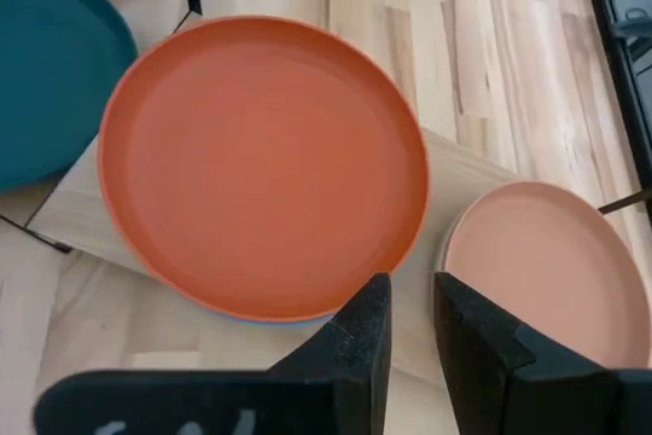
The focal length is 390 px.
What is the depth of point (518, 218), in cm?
33.0
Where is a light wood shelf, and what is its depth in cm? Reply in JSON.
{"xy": [79, 207], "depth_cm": 24.1}
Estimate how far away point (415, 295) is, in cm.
29.2
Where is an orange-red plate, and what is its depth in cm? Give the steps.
Location: (262, 157)
Opposite edges: (139, 258), (386, 75)
Apparent size = √((386 - 139)² + (258 - 75)²) = 307 px
Real size ≈ 19.7 cm
Distance from the camera = focal length · real size / apparent size = 390 · 19.7 / 307 = 25.0 cm
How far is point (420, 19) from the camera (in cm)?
44.5
